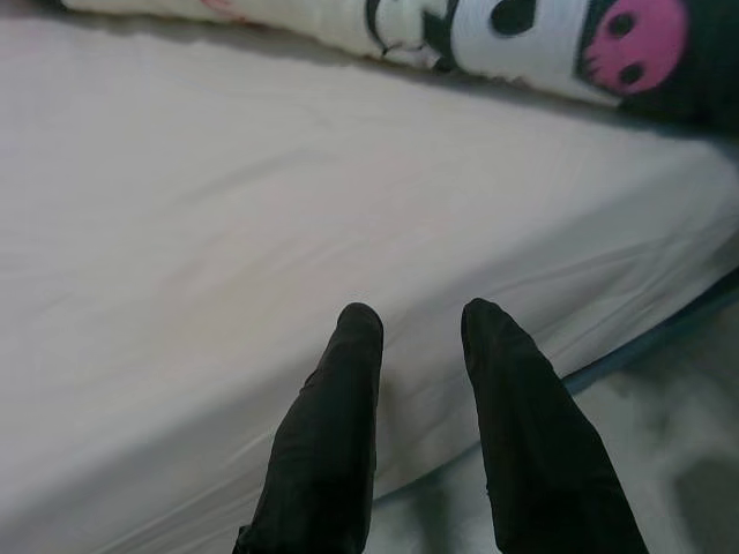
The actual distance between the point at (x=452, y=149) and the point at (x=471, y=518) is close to 48.3cm.
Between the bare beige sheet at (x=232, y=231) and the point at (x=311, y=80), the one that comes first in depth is the bare beige sheet at (x=232, y=231).
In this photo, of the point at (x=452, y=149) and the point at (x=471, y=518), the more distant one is the point at (x=471, y=518).
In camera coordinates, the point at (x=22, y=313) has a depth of 21.4cm.
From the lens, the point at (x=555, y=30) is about 20.3cm away.
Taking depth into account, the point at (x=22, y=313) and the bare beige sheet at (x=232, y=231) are 10.2cm apart.
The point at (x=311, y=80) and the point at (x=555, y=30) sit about 13.0cm from each other.
